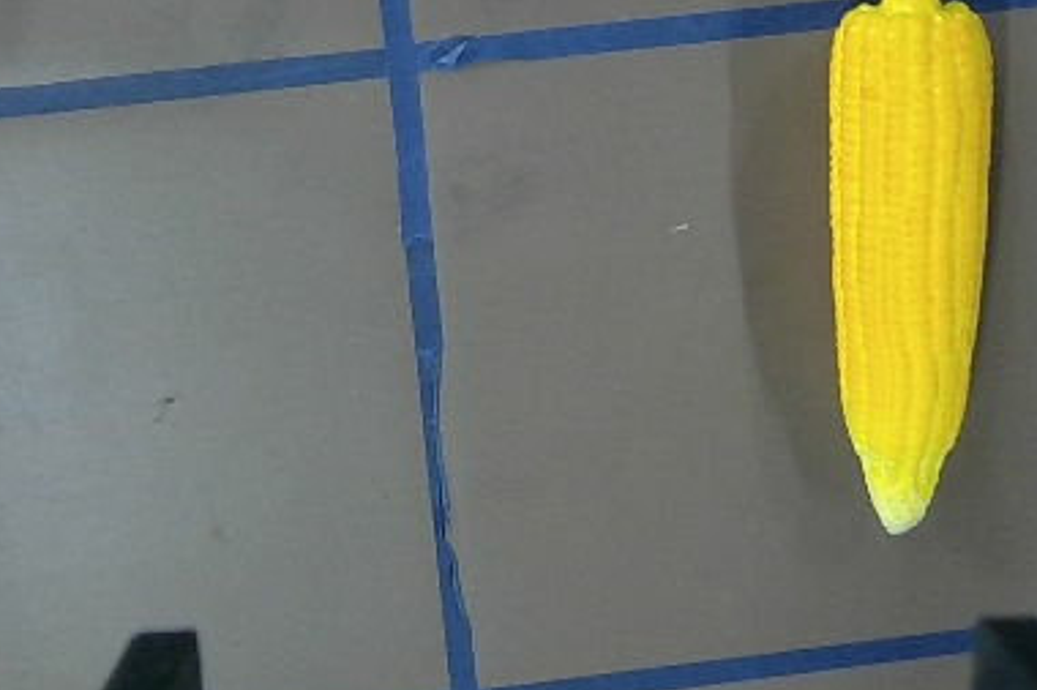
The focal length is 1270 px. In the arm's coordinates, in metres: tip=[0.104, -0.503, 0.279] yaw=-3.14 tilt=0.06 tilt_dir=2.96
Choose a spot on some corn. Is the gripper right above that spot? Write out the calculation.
Corn: pixel (907, 55)
Going straight down, the gripper lands at: (478, 270)
Gap right in the image ≈ 0.132 m
Gap up in the image ≈ 0.072 m
Image right, in the arm's axes = (cos(yaw), sin(yaw)) = (cos(-3.14), sin(-3.14)) = (-1.000, -0.002)
Image up, in the arm's axes = (-sin(yaw), cos(yaw)) = (0.002, -1.000)
Move = gap right * image right + gap up * image up = 0.132 * (-1.000, -0.002) + 0.072 * (0.002, -1.000) = (-0.132, -0.072) m
Target = tip + move = (0.104, -0.503) + (-0.132, -0.072) = (-0.028, -0.575) m
Distance to move = sqrt((-0.132)^2 + (-0.072)^2) = 0.150 m
Lined up (within 0.02 m)? 0.150 >= 0.02, so no
